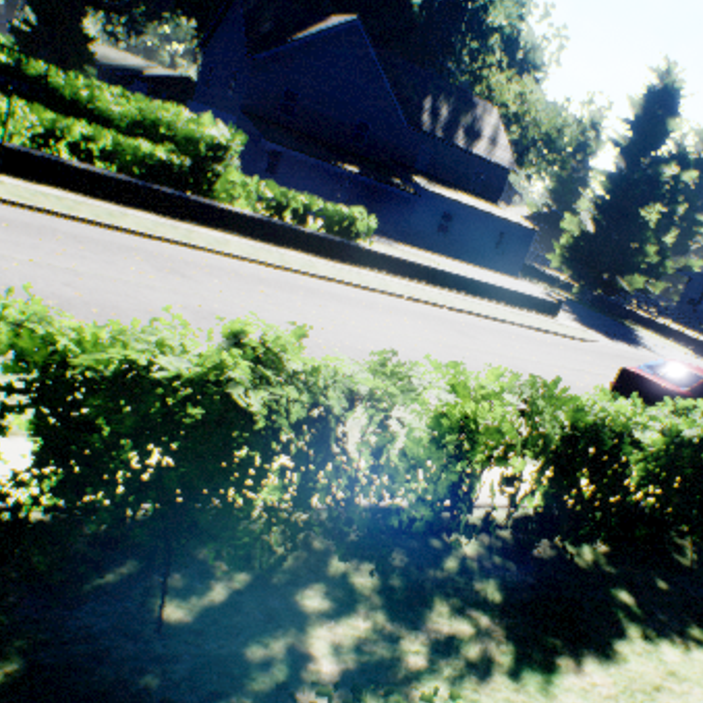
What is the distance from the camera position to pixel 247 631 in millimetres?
4814

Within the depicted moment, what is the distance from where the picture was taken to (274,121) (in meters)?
40.7

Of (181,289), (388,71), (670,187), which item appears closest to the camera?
(181,289)

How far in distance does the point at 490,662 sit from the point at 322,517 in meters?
2.07

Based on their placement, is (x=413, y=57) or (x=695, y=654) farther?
(x=413, y=57)

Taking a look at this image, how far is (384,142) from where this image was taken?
4406 centimetres

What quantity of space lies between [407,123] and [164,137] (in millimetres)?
24196

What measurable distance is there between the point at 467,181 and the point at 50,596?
1840 inches

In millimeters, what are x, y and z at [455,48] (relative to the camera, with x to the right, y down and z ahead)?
(9093, -25499, 56030)

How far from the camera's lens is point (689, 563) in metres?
8.04

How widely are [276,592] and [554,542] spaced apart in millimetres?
3720

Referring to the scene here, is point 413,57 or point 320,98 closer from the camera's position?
point 320,98

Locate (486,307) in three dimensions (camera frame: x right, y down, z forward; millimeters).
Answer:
(5115, -1606, 24166)

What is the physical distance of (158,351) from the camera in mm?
4353

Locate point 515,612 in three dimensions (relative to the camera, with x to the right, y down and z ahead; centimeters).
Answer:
(153, 242, 590)

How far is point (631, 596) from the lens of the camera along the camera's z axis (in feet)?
22.3

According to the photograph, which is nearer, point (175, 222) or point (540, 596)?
point (540, 596)

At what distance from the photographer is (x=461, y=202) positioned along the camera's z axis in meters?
42.1

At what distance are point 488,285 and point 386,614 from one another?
72.7 ft

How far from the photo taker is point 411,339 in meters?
15.5

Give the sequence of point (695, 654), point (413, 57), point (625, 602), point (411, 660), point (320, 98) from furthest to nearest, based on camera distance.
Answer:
point (413, 57) → point (320, 98) → point (625, 602) → point (695, 654) → point (411, 660)

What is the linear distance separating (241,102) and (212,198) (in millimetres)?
20658

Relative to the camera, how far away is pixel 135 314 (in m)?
11.0
